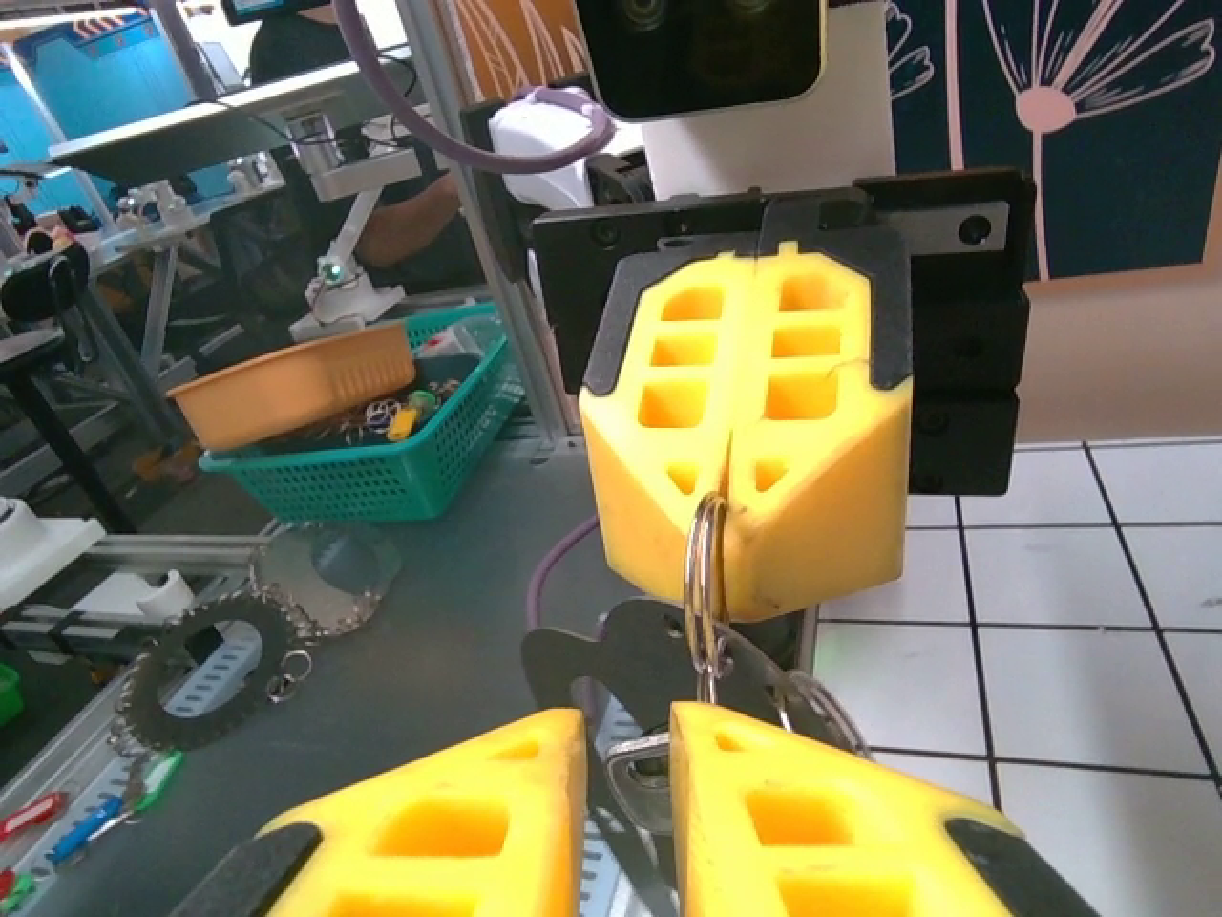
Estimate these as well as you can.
What gripper opening do I need for the orange bowl at x=289, y=383? Answer: 2.9 inches
Can you estimate how far the green basket at x=384, y=449 is from the orange bowl at x=289, y=383? Answer: 4.2 inches
How much distance separates the camera from the toothed metal disc at x=193, y=669? Answer: 25.3 inches
Work out how long the orange bowl at x=289, y=383 is. Answer: 9.0 inches
